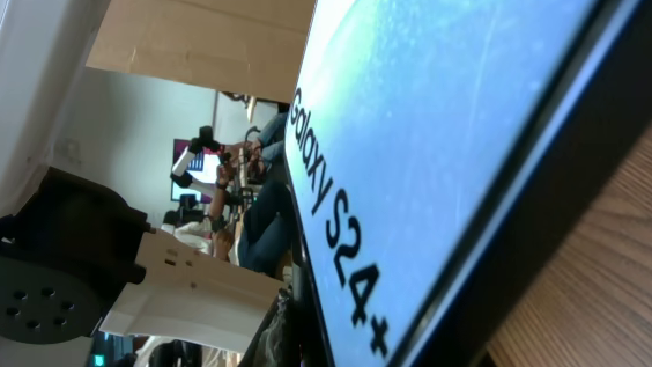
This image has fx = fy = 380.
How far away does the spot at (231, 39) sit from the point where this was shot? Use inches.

approx. 28.7in

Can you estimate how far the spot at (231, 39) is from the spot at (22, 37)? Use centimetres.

approx. 61.0cm

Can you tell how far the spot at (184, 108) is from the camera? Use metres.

approx. 3.748m

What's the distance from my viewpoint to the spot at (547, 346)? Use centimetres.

approx. 32.7cm

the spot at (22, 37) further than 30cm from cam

no

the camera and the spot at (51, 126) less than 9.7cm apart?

no

